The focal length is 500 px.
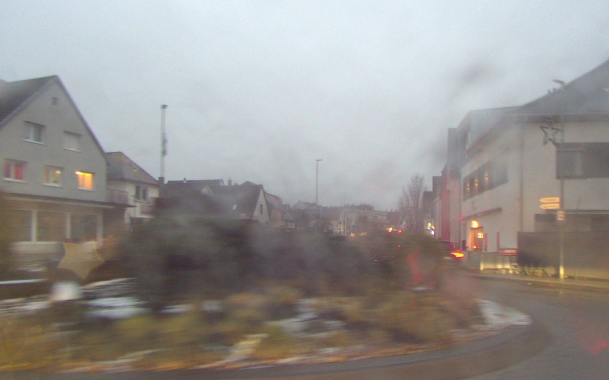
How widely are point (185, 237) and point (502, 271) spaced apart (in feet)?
74.0

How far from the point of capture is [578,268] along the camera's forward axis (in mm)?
20901

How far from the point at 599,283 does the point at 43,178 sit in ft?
114

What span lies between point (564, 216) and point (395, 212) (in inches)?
834

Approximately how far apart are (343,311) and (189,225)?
2435mm

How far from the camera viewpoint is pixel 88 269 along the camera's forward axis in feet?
26.9

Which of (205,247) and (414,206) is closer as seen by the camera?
(205,247)

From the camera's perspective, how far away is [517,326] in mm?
7000

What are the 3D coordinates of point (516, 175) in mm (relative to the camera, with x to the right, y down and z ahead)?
(10557, -660, 25167)

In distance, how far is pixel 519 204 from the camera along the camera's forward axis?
82.0ft

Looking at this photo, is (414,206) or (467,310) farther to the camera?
(414,206)

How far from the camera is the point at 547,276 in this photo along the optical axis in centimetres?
1966

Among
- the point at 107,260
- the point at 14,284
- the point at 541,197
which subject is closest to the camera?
the point at 14,284

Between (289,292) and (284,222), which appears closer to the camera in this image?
(289,292)

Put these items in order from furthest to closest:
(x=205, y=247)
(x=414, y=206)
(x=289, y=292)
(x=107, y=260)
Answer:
(x=414, y=206)
(x=107, y=260)
(x=289, y=292)
(x=205, y=247)

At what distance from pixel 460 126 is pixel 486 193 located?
10698 mm

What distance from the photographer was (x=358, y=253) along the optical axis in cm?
962

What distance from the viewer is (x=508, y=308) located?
874cm

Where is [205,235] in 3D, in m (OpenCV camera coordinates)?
(-1.03, 0.46, 5.18)

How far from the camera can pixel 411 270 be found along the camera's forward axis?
36.0ft

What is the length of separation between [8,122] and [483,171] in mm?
31193

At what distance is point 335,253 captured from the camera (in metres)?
9.21

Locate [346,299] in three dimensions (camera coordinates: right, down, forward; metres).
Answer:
(0.55, 1.40, 6.53)
